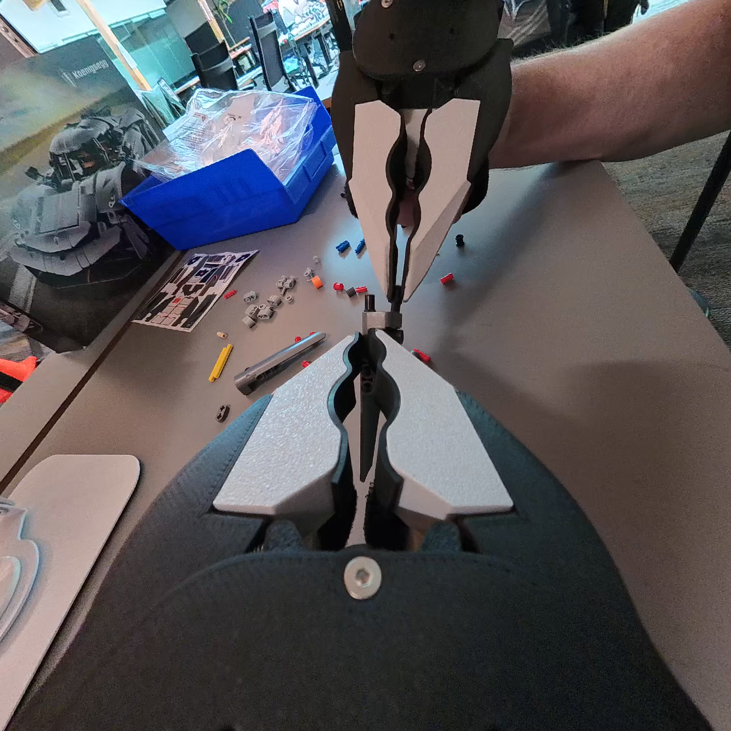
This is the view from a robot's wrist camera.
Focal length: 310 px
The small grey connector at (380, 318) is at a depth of 14 cm.
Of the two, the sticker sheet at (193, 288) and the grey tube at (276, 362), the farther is the sticker sheet.
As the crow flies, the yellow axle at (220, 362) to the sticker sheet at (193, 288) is 20 cm.
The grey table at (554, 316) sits 20 cm from the camera.
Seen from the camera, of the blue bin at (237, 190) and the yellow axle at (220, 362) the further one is the blue bin.
